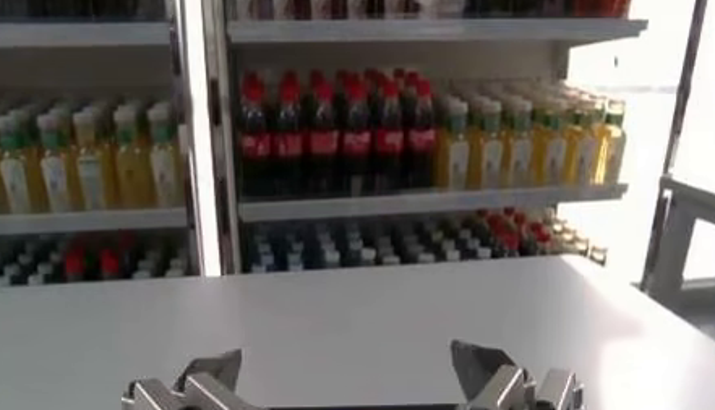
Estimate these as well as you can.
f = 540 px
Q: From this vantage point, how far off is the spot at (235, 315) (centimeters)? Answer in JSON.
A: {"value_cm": 52.2}
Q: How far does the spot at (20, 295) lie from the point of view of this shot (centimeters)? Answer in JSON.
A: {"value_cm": 55.8}
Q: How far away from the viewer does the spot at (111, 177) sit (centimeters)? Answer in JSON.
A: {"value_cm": 110.2}
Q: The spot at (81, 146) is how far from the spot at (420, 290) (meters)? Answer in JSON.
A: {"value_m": 0.826}
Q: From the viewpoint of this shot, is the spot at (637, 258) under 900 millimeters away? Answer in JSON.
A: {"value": false}
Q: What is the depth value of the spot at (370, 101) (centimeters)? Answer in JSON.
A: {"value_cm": 117.6}
